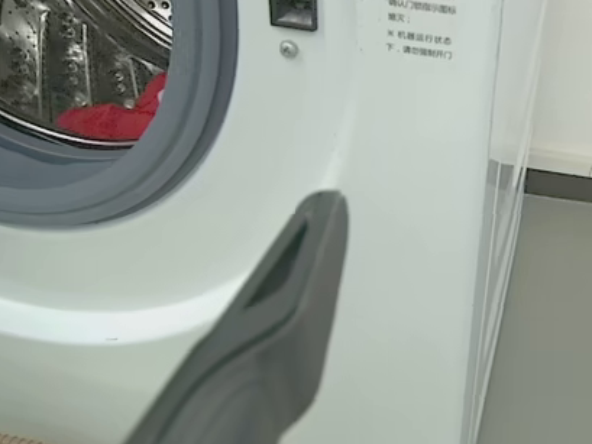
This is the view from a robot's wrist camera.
Which one's further back, the spot at pixel (543, 407) or the clothes located at (120, 113)? Answer: spot at pixel (543, 407)
So how far away from us is the spot at pixel (588, 2) in this picture? Give it in millimeters. Just the number. Answer: 814
Tell me the depth offset from the spot at pixel (310, 336) to the spot at pixel (319, 33). Give it in millimeters. Just the number. Answer: 243
What is the depth value of the spot at pixel (581, 252)? Give it in millimeters. Just the number. Answer: 899
Is the spot at pixel (368, 385) at a shallower depth than the spot at pixel (316, 256)? Write 1 for yes and 0 for no. Answer: 0
